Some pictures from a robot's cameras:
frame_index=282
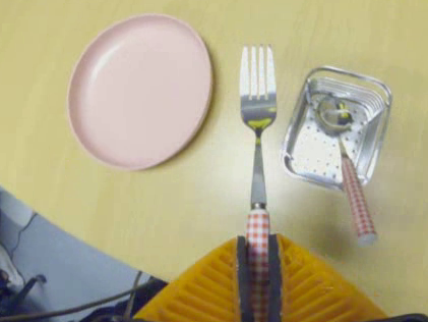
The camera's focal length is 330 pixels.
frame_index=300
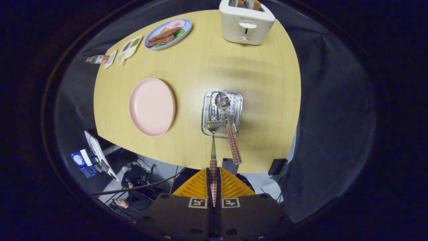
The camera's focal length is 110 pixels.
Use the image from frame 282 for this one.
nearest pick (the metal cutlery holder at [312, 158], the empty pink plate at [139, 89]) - the metal cutlery holder
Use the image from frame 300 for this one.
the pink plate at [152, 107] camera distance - 31.5 centimetres
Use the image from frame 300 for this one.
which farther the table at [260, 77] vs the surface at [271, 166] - the surface at [271, 166]
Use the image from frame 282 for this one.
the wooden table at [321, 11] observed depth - 33.6 centimetres
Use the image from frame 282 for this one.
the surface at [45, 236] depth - 166.2 centimetres
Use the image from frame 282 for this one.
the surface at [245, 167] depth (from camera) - 35.6 centimetres
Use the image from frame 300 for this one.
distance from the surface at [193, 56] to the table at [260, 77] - 21.3 centimetres
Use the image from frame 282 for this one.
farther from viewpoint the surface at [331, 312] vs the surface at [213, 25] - the surface at [213, 25]
